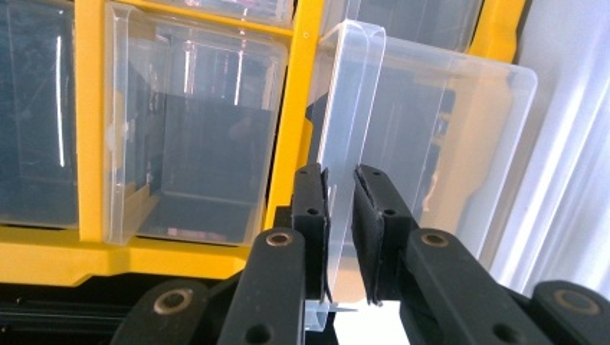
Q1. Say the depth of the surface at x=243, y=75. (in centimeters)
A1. approx. 16.0cm

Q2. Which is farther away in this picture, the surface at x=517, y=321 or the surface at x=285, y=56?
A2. the surface at x=285, y=56

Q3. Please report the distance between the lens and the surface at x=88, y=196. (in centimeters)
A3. approx. 15.3cm

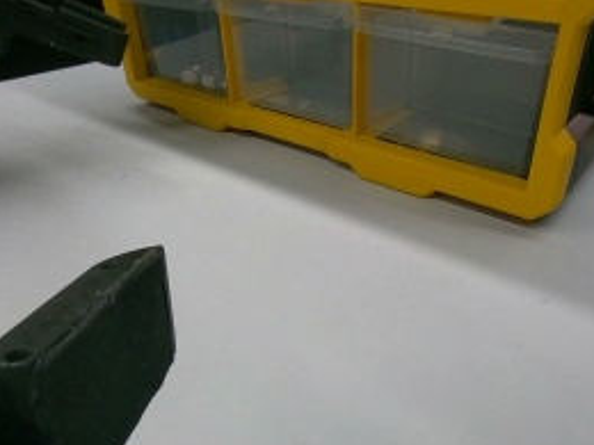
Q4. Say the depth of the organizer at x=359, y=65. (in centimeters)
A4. approx. 30.5cm

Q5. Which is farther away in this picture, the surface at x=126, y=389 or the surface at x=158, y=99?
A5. the surface at x=158, y=99

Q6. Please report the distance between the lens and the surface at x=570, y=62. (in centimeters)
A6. approx. 21.8cm

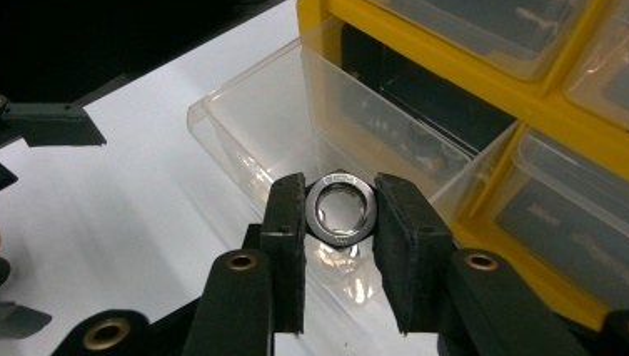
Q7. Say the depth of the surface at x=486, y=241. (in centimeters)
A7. approx. 20.8cm

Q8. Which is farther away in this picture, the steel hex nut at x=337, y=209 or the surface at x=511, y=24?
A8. the surface at x=511, y=24

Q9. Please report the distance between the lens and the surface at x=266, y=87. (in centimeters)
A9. approx. 20.8cm

